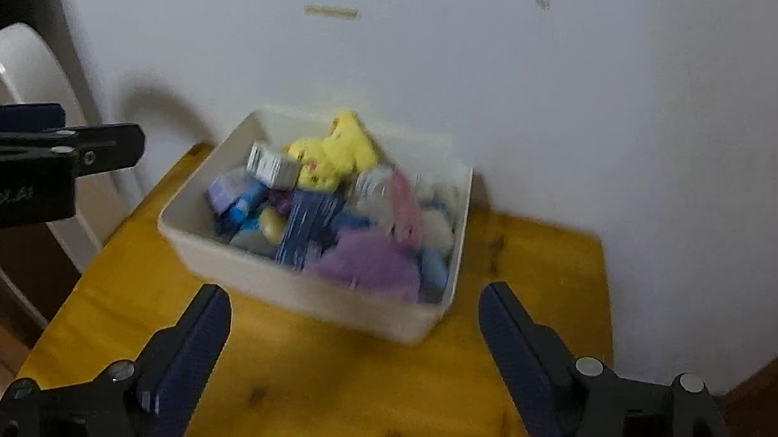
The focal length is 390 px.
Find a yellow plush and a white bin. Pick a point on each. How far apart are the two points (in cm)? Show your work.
Yellow plush: pixel (349, 150), depth ≈ 46.1 cm
White bin: pixel (187, 221), depth ≈ 40.0 cm
Difference in the image plane ≈ 19.4 cm
Depth difference = 46.1 - 40.0 = 6.1 cm
Distance = sqrt(difference in the image plane^2 + depth difference^2) = sqrt(19.4^2 + 6.1^2) = 20.3 cm
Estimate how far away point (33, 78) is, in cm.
31.4
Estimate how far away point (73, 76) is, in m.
0.62
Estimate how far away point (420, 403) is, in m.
0.31
